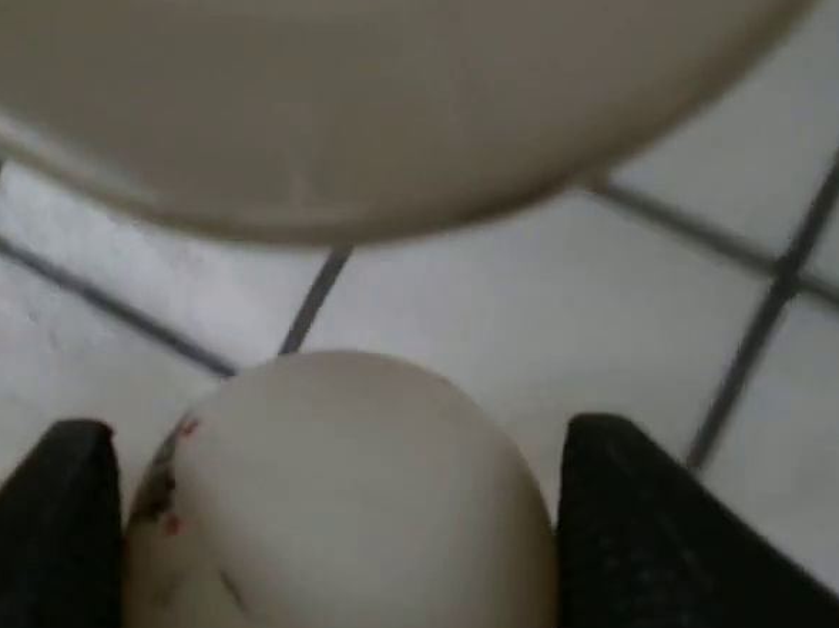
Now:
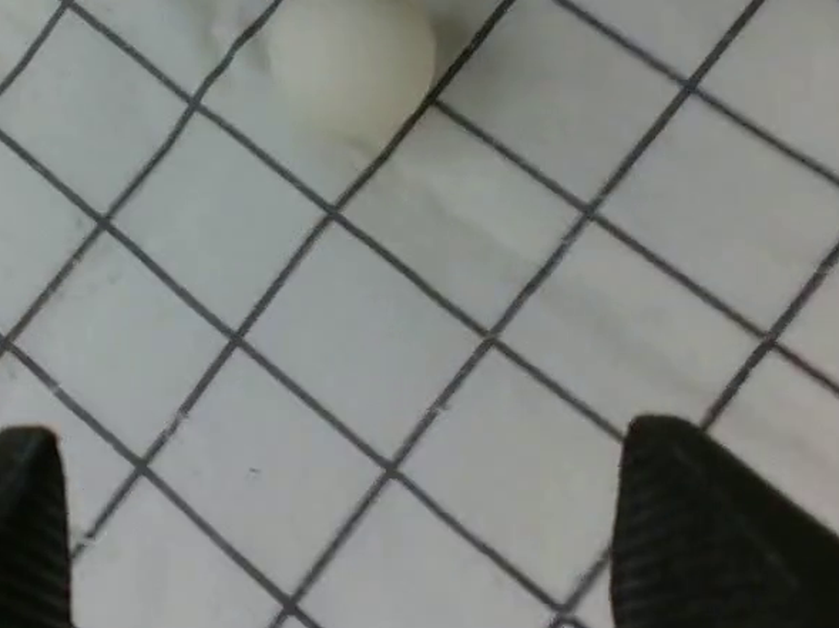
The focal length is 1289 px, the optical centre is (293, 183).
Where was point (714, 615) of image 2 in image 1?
on the gripper
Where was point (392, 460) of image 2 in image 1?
out of view
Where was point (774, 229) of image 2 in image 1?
out of view
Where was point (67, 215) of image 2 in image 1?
out of view
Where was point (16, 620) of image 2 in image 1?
on the gripper
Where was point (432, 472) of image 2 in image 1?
out of view
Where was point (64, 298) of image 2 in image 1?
out of view
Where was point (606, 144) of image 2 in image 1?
out of view
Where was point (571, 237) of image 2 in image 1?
out of view
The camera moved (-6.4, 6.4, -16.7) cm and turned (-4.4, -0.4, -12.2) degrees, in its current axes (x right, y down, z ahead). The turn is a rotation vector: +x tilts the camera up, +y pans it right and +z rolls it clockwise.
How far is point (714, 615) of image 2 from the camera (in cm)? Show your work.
Match in image 1: it moves with the camera, so can't triangulate
Estimated depth ≈ 9.2 cm
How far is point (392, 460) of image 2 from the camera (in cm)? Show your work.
Match in image 1: out of view, so can't triangulate
Estimated depth ≈ 30.4 cm
